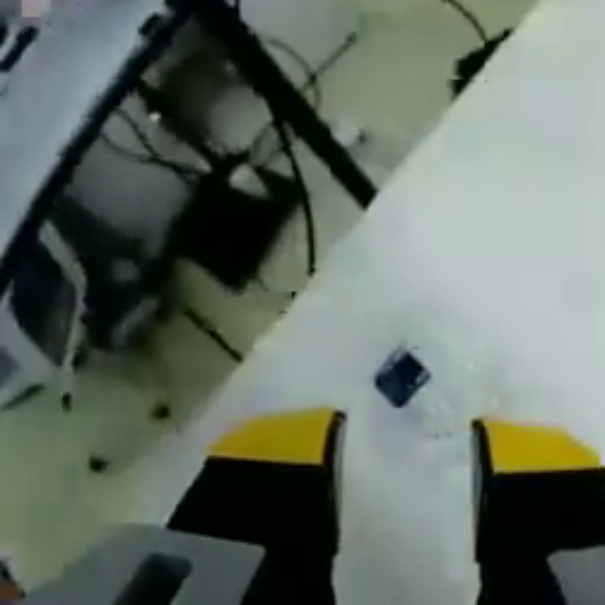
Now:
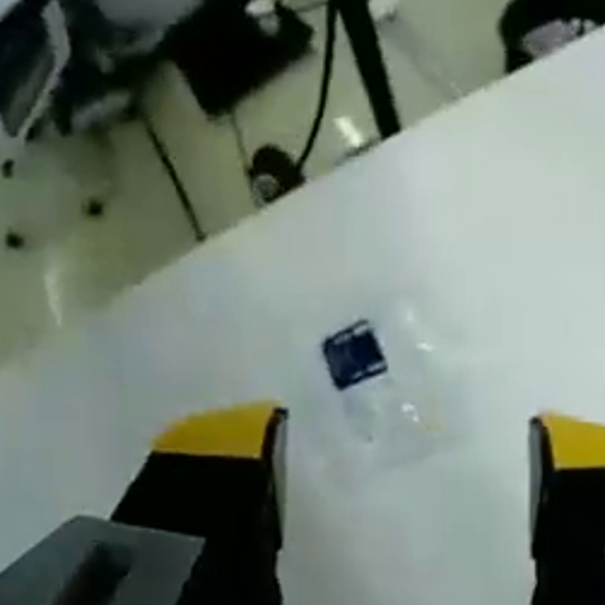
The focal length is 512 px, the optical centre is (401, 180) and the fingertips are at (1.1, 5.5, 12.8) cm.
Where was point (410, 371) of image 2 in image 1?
[451, 373]
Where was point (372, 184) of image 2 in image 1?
[375, 241]
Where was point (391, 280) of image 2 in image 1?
[415, 311]
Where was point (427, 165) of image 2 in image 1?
[416, 208]
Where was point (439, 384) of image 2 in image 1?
[479, 371]
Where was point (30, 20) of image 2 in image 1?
[38, 245]
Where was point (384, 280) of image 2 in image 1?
[408, 313]
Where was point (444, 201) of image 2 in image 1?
[433, 229]
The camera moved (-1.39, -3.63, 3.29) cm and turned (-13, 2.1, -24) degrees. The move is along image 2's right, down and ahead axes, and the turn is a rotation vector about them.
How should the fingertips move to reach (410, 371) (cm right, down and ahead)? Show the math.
In image 1: (451, 373)
Lens distortion: small
Corrected for the turn = (451, 373) rotated by (13, -2.1, 24) degrees = (375, 251)
Disparity in y = 251 − 371 = -120 px
Pixels from centre = 251 − 180 = 71 px
Depth = (focal length × move down − pixels from centre × move ahead) ÷ disparity = (512 × (-3.63) − 71 × 3.29) ÷ (-120) = (-1858.56 − 233.59) ÷ (-120) = -2092.15 ÷ (-120) = 17.4 cm
Right of the camera ≈ 0.3 cm
Down from the camera ≈ 6.8 cm
Offset = (right, down, depth) − fingertips = (0.3, 6.8, 17.4) − (1.1, 5.5, 12.8) = (-0.8, 1.3, 4.6) cm
Would the fingertips close on that exact spot? no
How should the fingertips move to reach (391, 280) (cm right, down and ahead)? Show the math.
In image 1: (415, 311)
Lens distortion: small
Corrected for the turn = (415, 311) rotated by (13, -2.1, 24) degrees = (367, 186)
Disparity in y = 186 − 280 = -94 px
Pixels from centre = 186 − 180 = 6 px
Depth = (focal length × move down − pixels from centre × move ahead) ÷ disparity = (512 × (-3.63) − 6 × 3.29) ÷ (-94) = (-1858.56 − 19.74) ÷ (-94) = -1878.3 ÷ (-94) = 20.0 cm
Right of the camera = (x − centre x) × depth ÷ focal length = (391 − 401) × 20.0 ÷ 512 = -0.4 cm
Down from the camera = (y − centre y) × depth ÷ focal length = (280 − 180) × 20.0 ÷ 512 = 3.9 cm
Offset = (right, down, depth) − fingertips = (-0.4, 3.9, 20.0) − (1.1, 5.5, 12.8) = (-1.5, -1.6, 7.2) cm
Would the fingertips close on that exact spot? no
